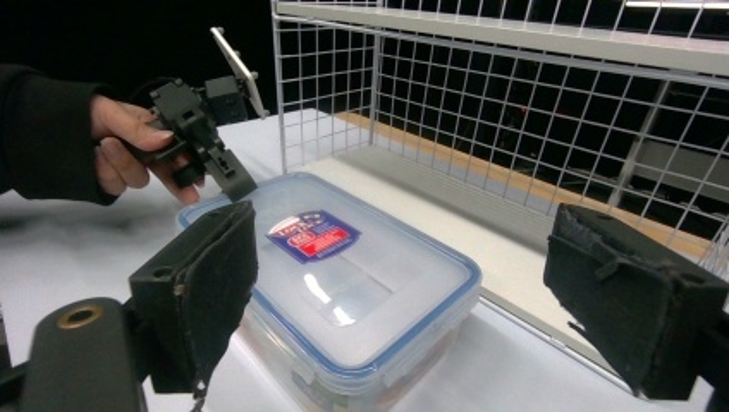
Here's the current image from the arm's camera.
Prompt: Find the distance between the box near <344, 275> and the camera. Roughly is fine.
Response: 0.22 metres

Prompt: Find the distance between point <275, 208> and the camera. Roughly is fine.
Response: 0.28 metres

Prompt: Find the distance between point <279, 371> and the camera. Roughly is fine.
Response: 0.22 metres

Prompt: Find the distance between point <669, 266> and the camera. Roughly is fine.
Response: 0.06 metres

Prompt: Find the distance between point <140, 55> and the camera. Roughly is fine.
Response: 0.61 metres

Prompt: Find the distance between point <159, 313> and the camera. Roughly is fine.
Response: 0.06 metres

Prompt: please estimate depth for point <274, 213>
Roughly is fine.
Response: 0.27 metres

